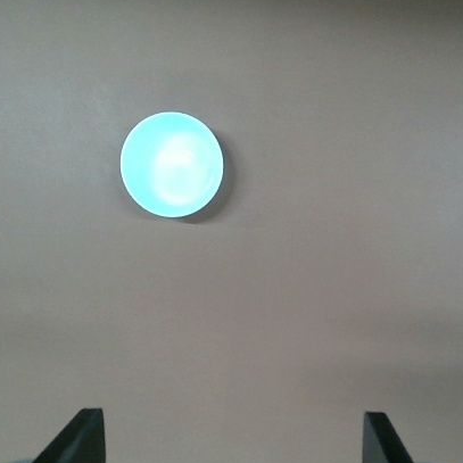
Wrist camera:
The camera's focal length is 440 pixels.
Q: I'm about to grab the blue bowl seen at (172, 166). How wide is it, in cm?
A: 11.9cm wide.
